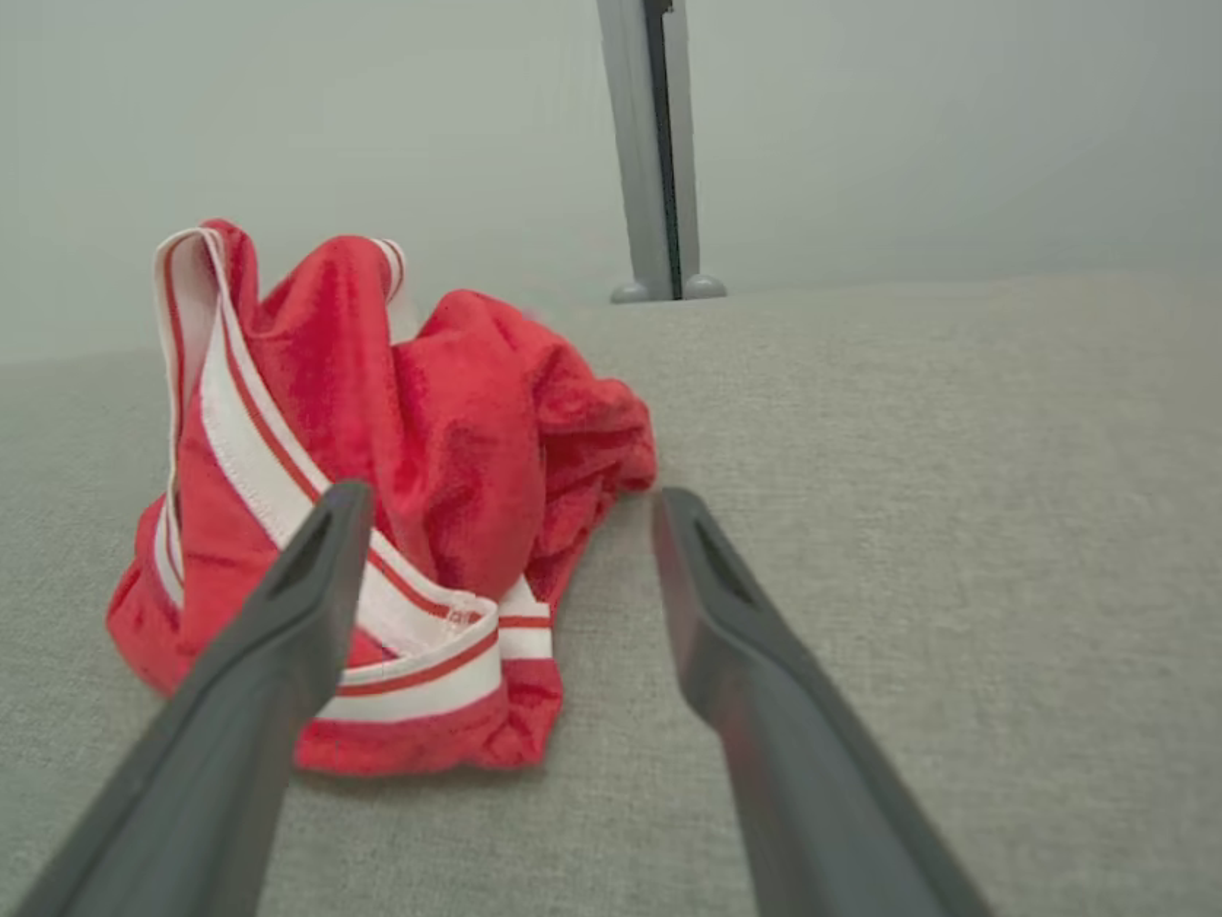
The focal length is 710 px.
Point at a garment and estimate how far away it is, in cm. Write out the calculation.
Pixel: (467, 416)
Edge pixels: (350, 772), (409, 340)
Size in the image = √((409 − 350)² + (772 − 340)²) = 436 px
Real size ≈ 12.0 cm
Depth = focal length × real size / size in the image = 710 × 12.0 / 436 = 19.5 cm
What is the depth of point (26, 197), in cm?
83.2
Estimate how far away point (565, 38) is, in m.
0.585
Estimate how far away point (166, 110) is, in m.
0.716
